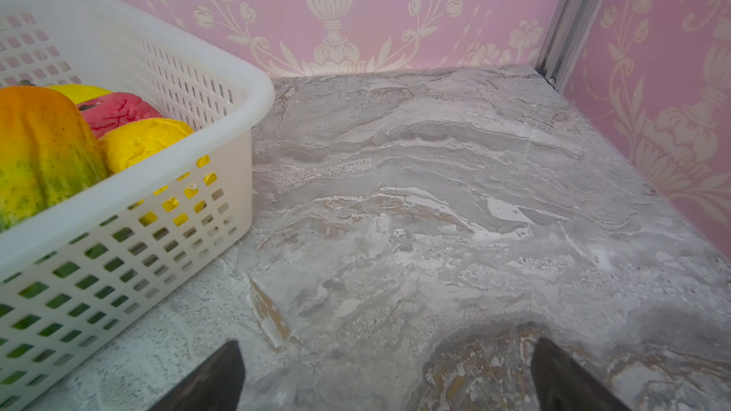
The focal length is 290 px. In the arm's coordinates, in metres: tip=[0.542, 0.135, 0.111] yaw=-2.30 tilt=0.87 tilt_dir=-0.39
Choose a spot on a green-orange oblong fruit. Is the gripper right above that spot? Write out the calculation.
Green-orange oblong fruit: at (53, 154)
Spot straight below the gripper: (445, 325)
Error right in the picture ≈ -0.197 m
Error up in the picture ≈ 0.090 m
Picture right, in the arm's axes = (cos(yaw), sin(yaw)) = (cos(-2.30), sin(-2.30)) = (-0.666, -0.746)
Picture up, in the arm's axes = (-sin(yaw), cos(yaw)) = (0.746, -0.666)
Move = error right × picture right + error up × picture up = -0.197 × (-0.666, -0.746) + 0.090 × (0.746, -0.666) = (0.198, 0.087) m
Target = tip + move = (0.542, 0.135) + (0.198, 0.087) = (0.740, 0.222) m
Distance to move = √(0.198² + 0.087²) = 0.216 m
Lined up (within 0.02 m)? 0.216 ≥ 0.02, so no
